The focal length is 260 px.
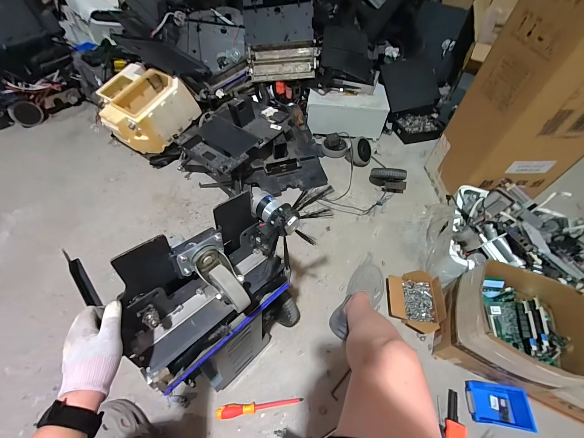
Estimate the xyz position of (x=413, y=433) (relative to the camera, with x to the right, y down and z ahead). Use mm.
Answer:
(180, 319, 386)

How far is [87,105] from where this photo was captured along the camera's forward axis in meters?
1.763

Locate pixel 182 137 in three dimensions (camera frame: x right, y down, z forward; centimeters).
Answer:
(-53.9, -39.8, 129.4)

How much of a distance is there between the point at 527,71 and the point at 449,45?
41.98 inches

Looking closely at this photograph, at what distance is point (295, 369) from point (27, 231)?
126.7 cm

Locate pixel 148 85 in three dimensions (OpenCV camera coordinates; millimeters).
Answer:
(-776, -720, 1436)

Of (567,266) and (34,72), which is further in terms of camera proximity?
(34,72)

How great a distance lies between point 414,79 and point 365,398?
62.79 inches

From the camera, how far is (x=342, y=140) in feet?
4.756

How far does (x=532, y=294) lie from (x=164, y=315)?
3.285 ft

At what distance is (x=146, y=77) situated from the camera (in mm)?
1406

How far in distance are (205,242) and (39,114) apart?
6.285ft

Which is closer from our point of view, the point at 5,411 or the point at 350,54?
the point at 5,411

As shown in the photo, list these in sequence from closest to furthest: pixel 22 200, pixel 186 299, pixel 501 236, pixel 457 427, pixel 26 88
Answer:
pixel 186 299, pixel 457 427, pixel 501 236, pixel 22 200, pixel 26 88

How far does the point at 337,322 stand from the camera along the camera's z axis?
89.1 centimetres

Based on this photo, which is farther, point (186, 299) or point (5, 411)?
point (5, 411)

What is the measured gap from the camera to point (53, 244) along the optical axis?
1.081 metres

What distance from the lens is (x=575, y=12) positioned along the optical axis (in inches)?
26.65

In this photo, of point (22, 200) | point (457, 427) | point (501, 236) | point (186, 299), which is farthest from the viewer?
point (22, 200)

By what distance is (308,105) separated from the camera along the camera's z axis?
1484 mm

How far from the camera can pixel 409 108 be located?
150.6 cm

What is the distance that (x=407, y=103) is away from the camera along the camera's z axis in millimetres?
1509

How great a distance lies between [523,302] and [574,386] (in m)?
0.205
